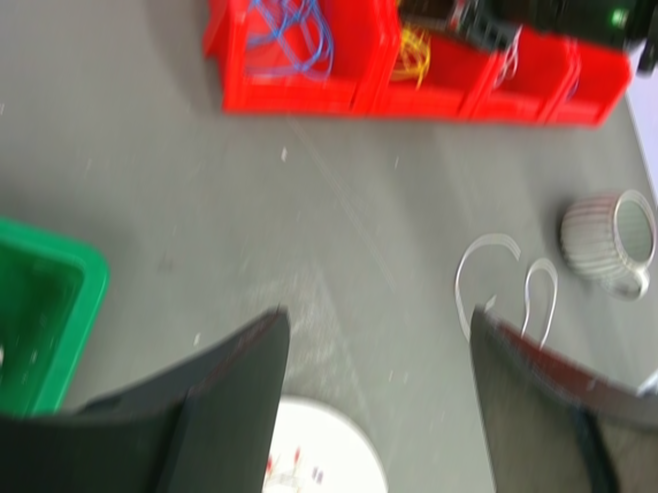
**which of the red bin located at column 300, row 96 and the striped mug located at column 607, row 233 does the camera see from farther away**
striped mug

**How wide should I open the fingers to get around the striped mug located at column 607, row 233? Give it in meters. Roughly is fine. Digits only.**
0.11

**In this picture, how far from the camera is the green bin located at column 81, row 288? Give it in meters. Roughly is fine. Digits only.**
0.23

